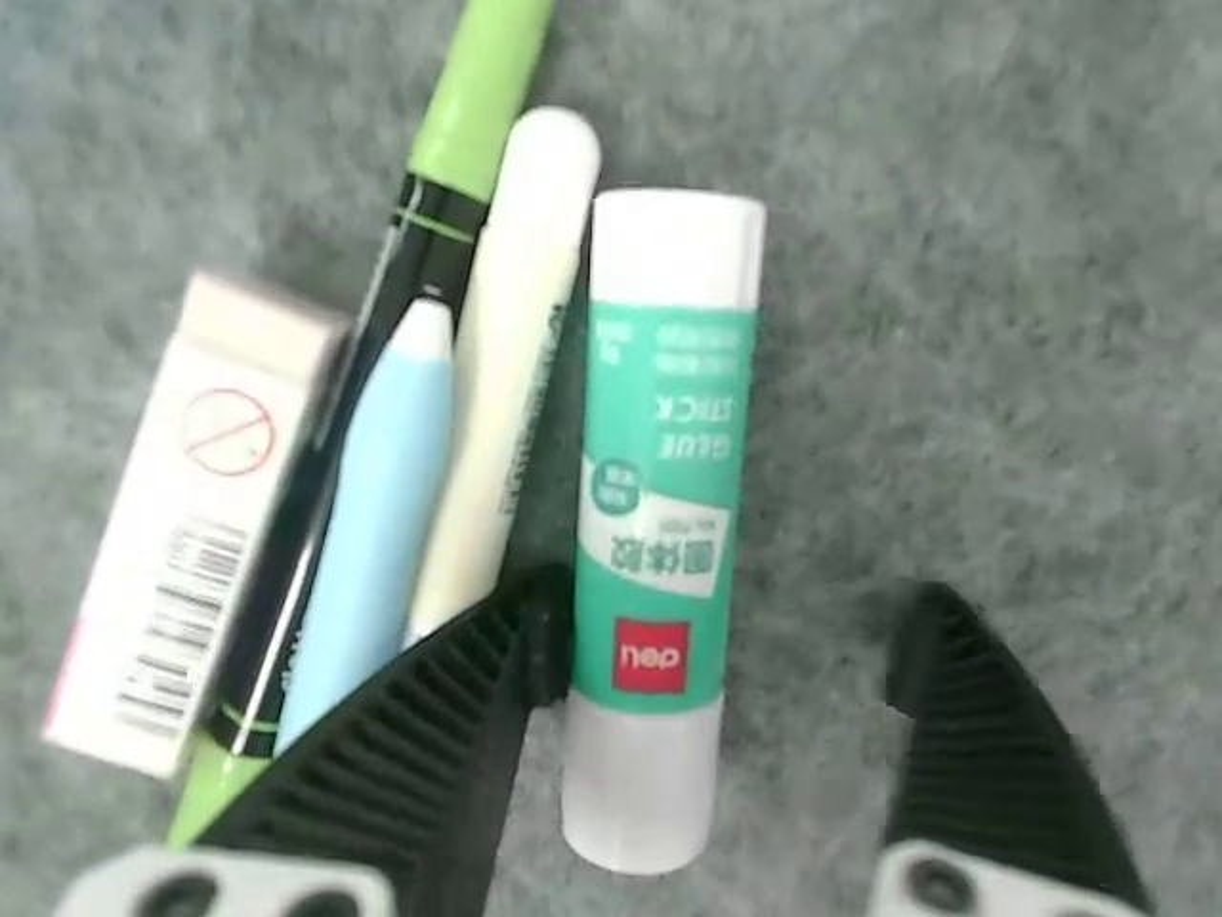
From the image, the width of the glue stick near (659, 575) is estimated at 0.02m.
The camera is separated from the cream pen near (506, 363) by 0.11m.
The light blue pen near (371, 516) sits 0.10m from the camera.
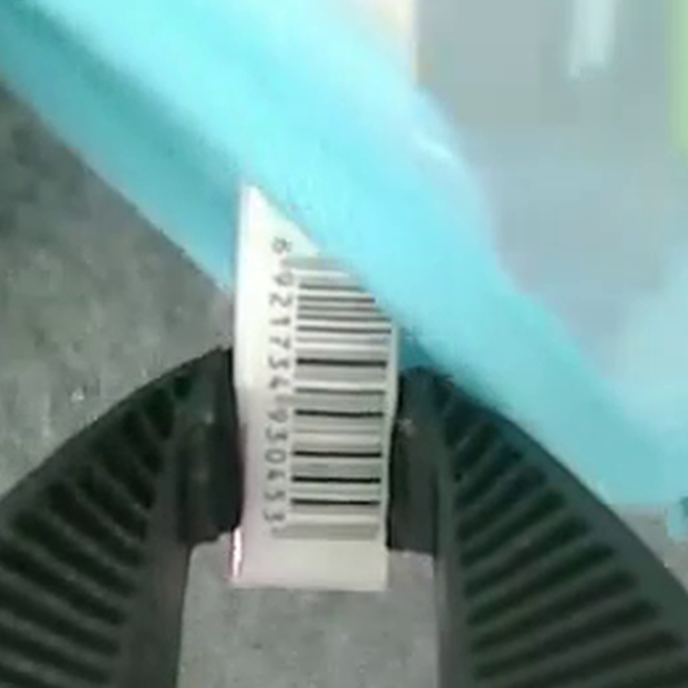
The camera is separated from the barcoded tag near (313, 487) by 0.13m.
